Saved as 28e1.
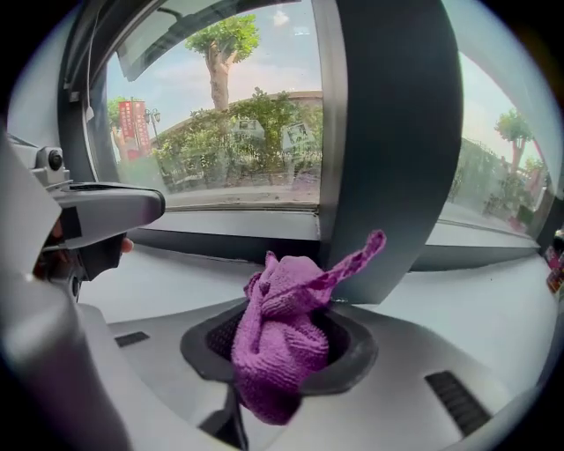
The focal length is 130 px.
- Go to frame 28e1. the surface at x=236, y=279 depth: 163 millimetres.
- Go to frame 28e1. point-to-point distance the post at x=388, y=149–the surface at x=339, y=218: 44 millimetres.
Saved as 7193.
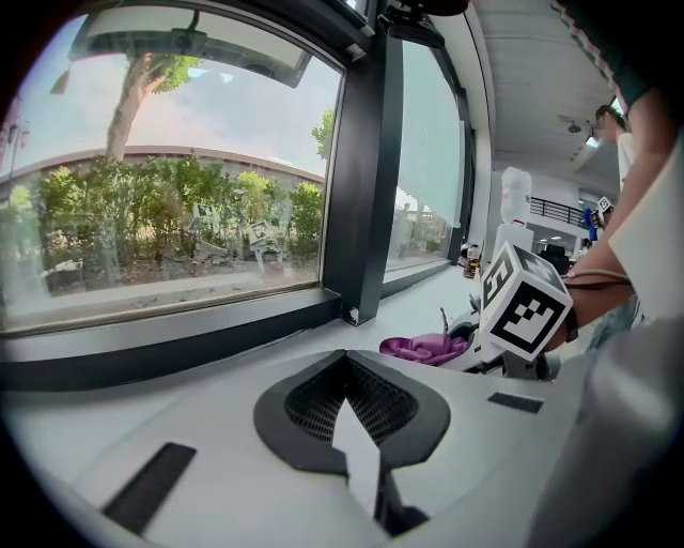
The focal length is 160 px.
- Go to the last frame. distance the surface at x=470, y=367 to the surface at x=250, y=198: 387 millimetres.
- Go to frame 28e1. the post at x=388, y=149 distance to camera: 48 millimetres.
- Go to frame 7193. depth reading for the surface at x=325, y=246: 350 millimetres.
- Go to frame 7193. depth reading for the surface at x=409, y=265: 772 millimetres.
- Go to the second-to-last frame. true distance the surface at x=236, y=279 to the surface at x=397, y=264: 174 millimetres.
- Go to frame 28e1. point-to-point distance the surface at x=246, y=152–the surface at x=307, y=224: 146 millimetres.
